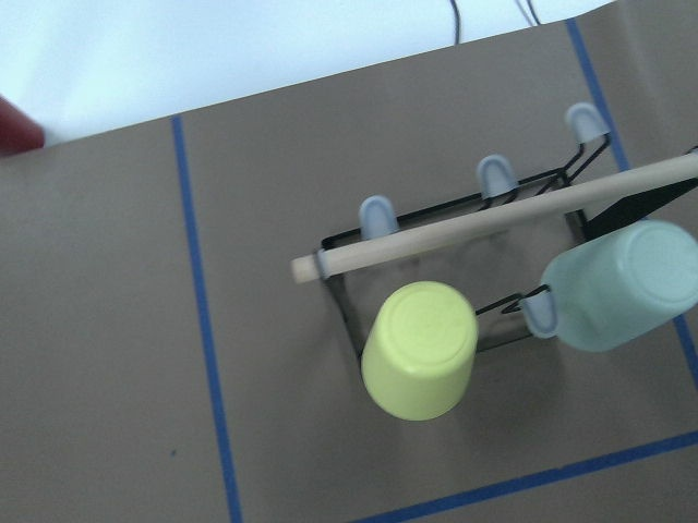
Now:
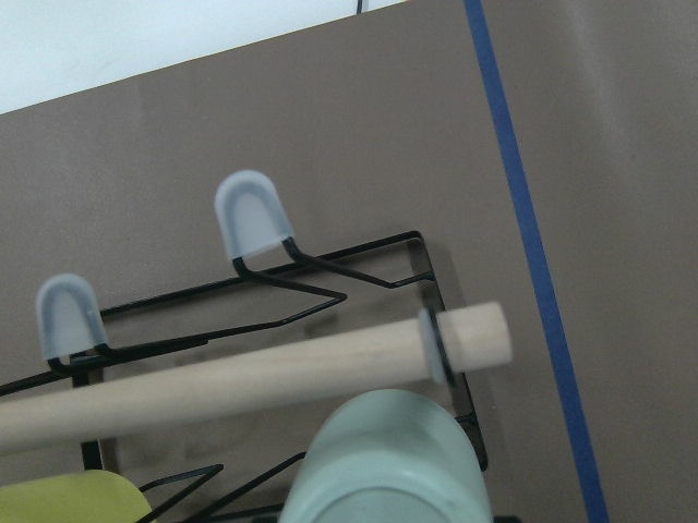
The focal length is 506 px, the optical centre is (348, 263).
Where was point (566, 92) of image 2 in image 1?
[634, 79]
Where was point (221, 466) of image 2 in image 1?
hidden
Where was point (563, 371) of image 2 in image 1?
hidden
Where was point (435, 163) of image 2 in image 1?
[558, 125]
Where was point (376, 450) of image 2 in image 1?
[655, 223]
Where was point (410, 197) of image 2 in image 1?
[544, 147]
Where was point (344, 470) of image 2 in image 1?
[646, 230]
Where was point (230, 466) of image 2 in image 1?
hidden
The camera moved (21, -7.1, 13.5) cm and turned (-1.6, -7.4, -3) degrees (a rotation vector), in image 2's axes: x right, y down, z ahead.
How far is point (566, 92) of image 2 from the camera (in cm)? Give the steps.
Match in image 1: (634, 79)
Lens distortion: small
With the camera's turn undone = (634, 79) rotated by (1.6, 7.4, 3) degrees = (742, 64)
Parallax in x = 742 − 566 = 176 px
Pixels from centre = 742 − 348 = 394 px
Depth = (focal length × move right − pixels from centre × move ahead) ÷ parallax = (506 × 21 − 394 × 13.5) ÷ 176 = (10626 − 5319) ÷ 176 = 5307 ÷ 176 = 30.2 cm
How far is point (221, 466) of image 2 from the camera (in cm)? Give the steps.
Match in image 1: hidden, so can't triangulate
Depth ≈ 29.5 cm
